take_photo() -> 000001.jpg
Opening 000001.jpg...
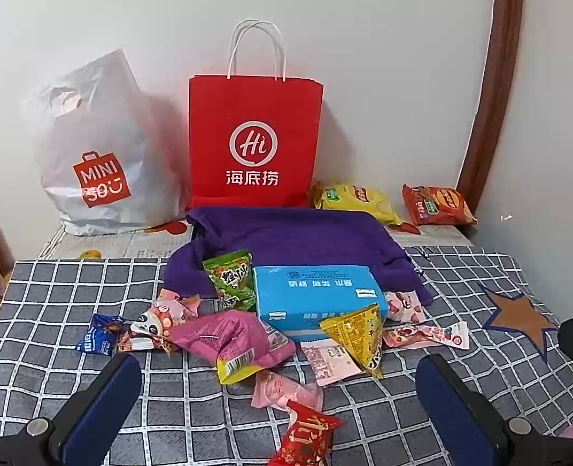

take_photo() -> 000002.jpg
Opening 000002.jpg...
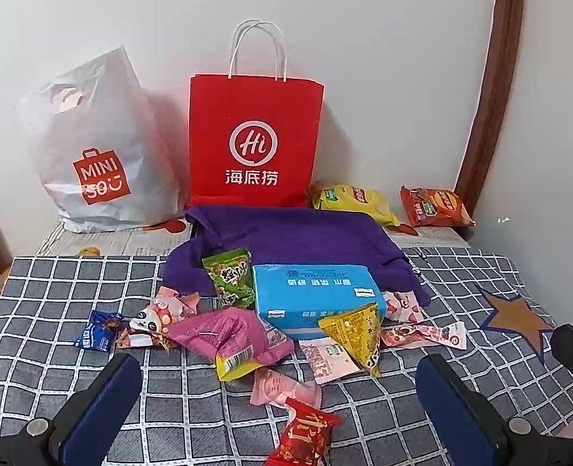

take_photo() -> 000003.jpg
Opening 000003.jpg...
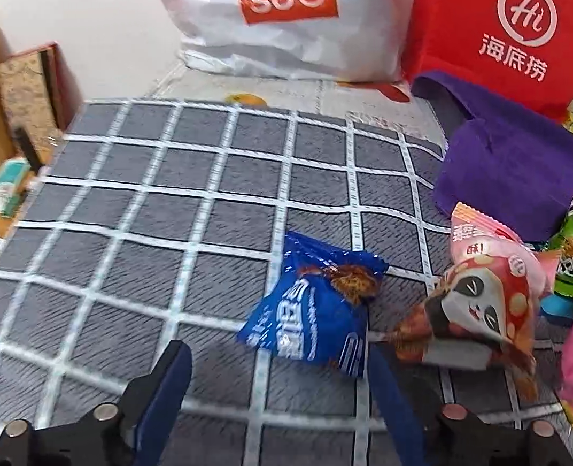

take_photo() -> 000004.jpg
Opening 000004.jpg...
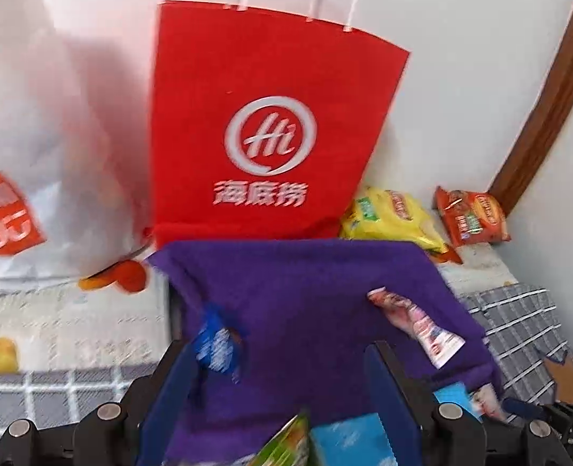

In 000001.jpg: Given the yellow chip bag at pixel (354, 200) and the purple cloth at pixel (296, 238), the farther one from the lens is the yellow chip bag.
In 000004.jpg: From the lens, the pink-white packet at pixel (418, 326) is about 33.3 cm away.
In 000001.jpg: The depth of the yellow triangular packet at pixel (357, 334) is 34.0 cm.
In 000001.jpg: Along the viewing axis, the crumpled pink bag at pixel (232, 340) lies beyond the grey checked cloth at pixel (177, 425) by 5.6 cm.
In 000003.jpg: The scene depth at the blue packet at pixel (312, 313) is 12.6 cm.
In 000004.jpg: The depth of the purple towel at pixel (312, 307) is 35.1 cm.
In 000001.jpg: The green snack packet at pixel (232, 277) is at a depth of 37.7 cm.
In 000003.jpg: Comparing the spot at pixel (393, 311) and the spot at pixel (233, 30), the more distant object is the spot at pixel (233, 30).
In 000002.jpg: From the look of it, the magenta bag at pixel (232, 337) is 31.2 cm from the camera.
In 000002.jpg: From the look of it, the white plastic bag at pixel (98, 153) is 47.0 cm from the camera.
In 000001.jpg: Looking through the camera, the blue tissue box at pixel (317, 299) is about 36.9 cm away.
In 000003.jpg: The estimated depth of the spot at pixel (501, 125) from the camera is 30.5 cm.
